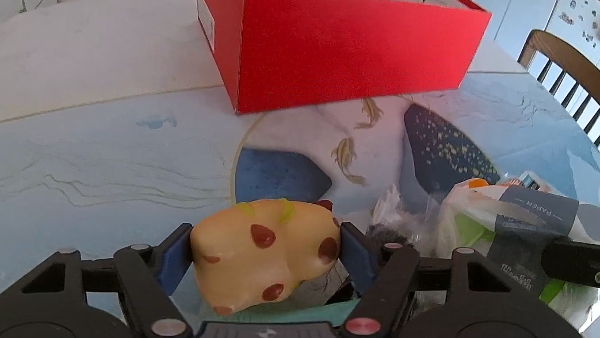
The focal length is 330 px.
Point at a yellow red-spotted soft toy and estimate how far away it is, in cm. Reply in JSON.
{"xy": [253, 252], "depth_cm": 12.5}
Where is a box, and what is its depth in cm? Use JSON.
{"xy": [303, 21], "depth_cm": 22.5}
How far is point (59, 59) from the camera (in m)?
0.325
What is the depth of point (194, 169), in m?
0.235
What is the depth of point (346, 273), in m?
0.186
